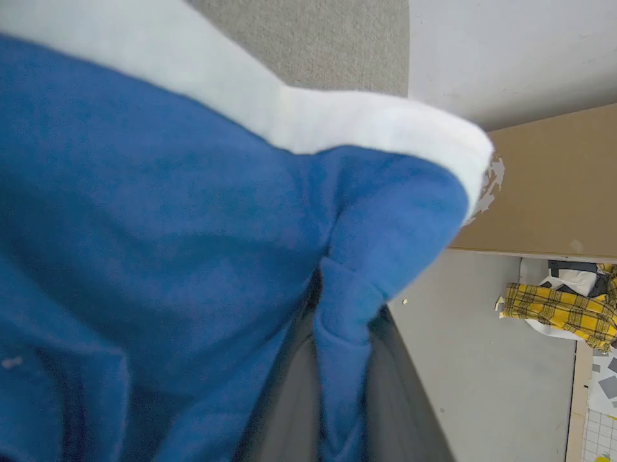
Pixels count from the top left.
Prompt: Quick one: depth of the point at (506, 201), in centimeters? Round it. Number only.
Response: 57

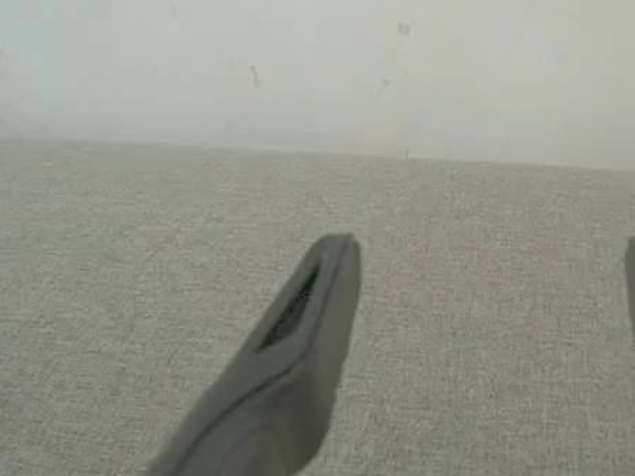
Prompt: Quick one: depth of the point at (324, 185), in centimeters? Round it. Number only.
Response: 42

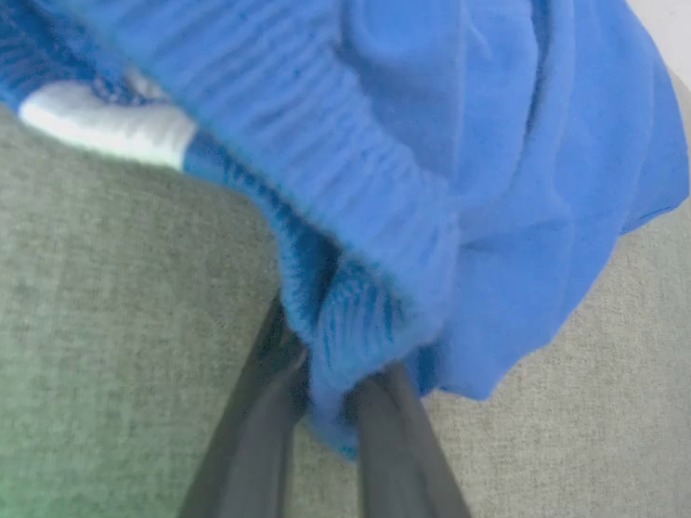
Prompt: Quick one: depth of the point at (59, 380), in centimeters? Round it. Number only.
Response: 7

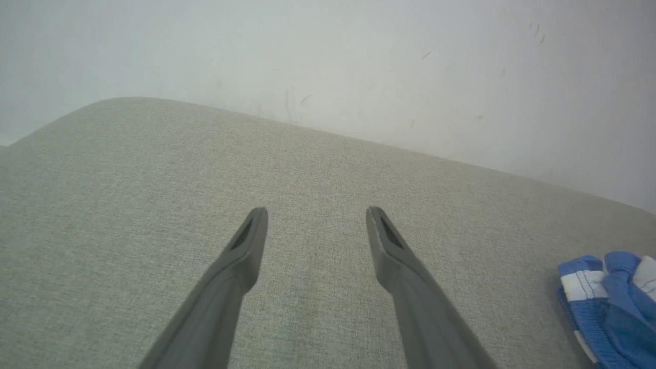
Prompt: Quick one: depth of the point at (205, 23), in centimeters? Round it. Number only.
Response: 45

